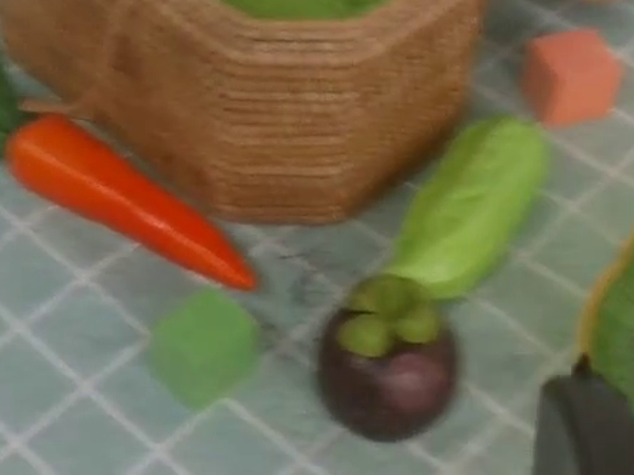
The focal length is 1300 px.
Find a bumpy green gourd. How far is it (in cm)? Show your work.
Location: (474, 201)
Opposite edges: (428, 179), (515, 231)
Size in pixels = √((515 - 428)² + (231 - 179)²) = 101 px
Actual size ≈ 4.7 cm
Distance from the camera = focal length × actual size / size in pixels = 1300 × 4.7 / 101 = 60.5 cm
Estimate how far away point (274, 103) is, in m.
0.578
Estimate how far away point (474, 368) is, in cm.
59.5
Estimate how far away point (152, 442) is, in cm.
56.9
